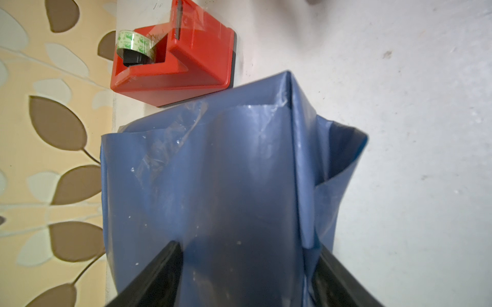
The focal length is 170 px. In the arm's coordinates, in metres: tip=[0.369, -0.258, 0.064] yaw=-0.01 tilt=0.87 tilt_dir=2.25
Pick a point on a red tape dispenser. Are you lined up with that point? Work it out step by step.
Red tape dispenser: pixel (197, 58)
Going straight down, the gripper lands at: (245, 249)
Gap right in the picture ≈ -0.057 m
Gap up in the picture ≈ 0.138 m
Picture right, in the arm's axes = (cos(yaw), sin(yaw)) = (cos(-0.01), sin(-0.01)) = (1.000, -0.010)
Picture up, in the arm's axes = (-sin(yaw), cos(yaw)) = (0.010, 1.000)
Move = gap right × picture right + gap up × picture up = -0.057 × (1.000, -0.010) + 0.138 × (0.010, 1.000) = (-0.056, 0.139) m
Target = tip + move = (0.369, -0.258) + (-0.056, 0.139) = (0.313, -0.119) m
Distance to move = √((-0.056)² + 0.139²) = 0.150 m
Lined up (within 0.02 m)? 0.150 ≥ 0.02, so no
